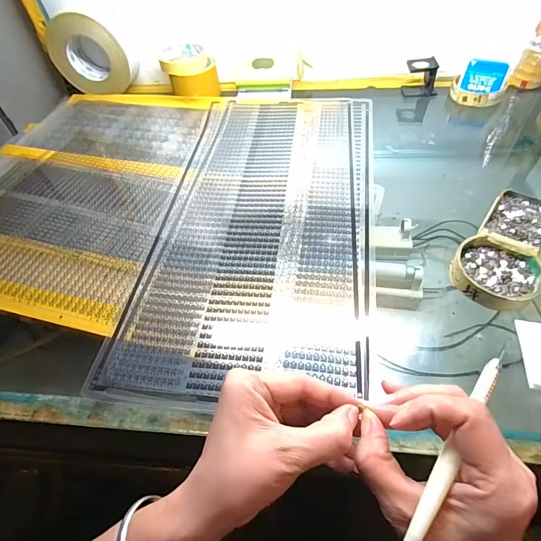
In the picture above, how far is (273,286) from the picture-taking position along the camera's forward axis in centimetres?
37.0

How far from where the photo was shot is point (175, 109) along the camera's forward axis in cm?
64.1

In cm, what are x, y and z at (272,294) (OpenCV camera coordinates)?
(0.2, 2.5, 36.4)

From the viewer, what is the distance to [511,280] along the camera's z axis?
0.358m

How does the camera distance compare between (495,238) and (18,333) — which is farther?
(18,333)

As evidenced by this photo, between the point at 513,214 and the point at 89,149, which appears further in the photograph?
the point at 89,149

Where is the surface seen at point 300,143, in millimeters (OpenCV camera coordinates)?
(47, -195, 534)

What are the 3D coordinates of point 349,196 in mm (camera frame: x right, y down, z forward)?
(102, -95, 449)

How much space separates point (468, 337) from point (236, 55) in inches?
26.12

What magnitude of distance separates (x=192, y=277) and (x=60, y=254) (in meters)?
0.177

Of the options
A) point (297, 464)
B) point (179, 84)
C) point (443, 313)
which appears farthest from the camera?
point (179, 84)

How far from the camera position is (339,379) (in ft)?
0.997

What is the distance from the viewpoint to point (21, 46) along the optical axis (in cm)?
75.8

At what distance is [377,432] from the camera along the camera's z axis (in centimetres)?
20.2

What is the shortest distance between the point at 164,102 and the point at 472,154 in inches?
25.90

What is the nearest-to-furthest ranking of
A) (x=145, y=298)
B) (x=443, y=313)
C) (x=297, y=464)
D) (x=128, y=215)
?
(x=297, y=464) → (x=145, y=298) → (x=128, y=215) → (x=443, y=313)

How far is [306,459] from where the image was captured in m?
0.190

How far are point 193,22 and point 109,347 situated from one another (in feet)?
2.121

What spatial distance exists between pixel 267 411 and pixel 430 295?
0.449 metres

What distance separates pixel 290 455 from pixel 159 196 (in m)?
0.392

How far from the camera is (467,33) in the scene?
63.2 centimetres

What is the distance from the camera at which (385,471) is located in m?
0.190

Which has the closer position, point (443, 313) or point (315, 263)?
point (315, 263)
